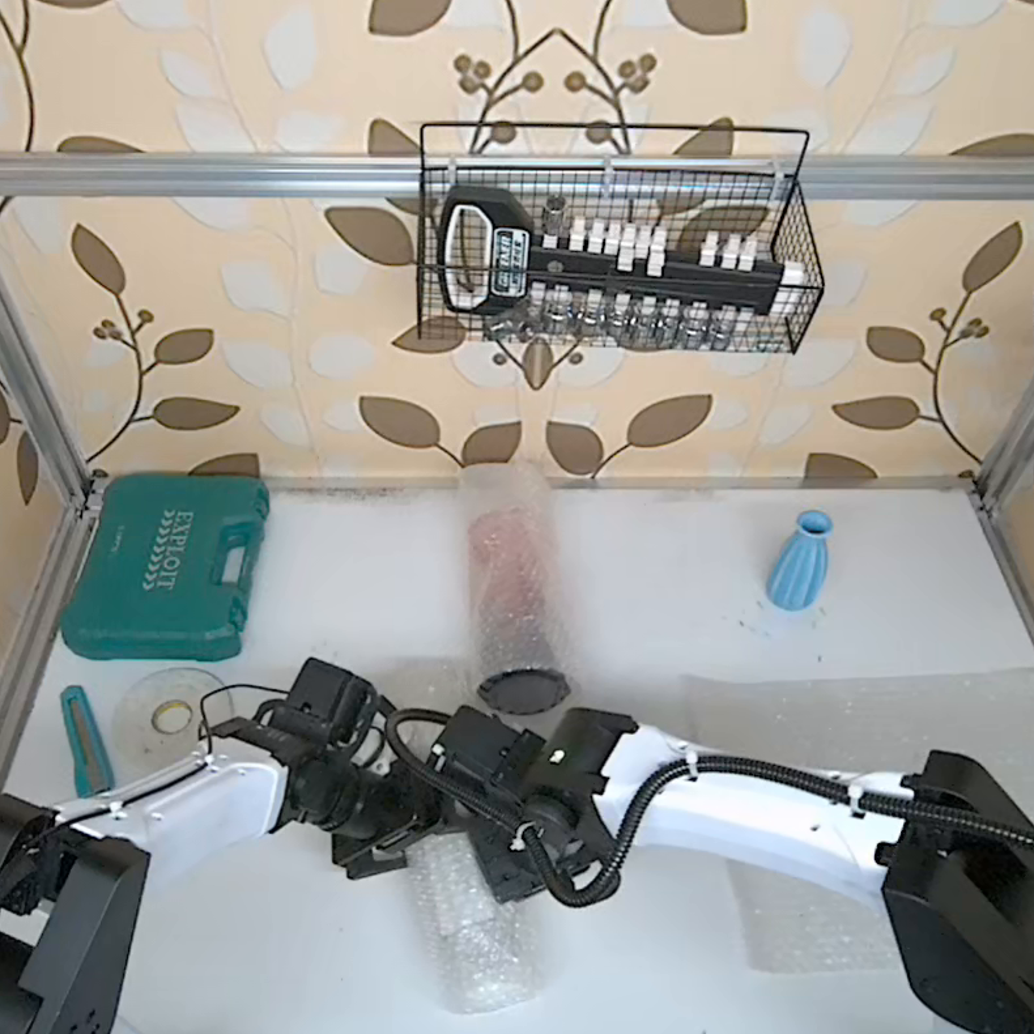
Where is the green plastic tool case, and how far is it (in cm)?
(166, 569), 108.0 cm
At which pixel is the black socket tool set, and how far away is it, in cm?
(591, 277), 86.2 cm
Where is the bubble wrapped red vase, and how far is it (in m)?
(511, 523), 1.059 m
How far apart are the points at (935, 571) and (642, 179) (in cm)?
57.5
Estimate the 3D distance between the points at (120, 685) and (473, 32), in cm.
73.6
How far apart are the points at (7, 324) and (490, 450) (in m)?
0.574
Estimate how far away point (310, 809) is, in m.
0.705
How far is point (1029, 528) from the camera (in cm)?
123.7
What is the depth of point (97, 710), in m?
1.021
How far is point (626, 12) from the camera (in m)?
0.832
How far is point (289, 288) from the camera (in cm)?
104.3
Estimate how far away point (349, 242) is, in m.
1.008
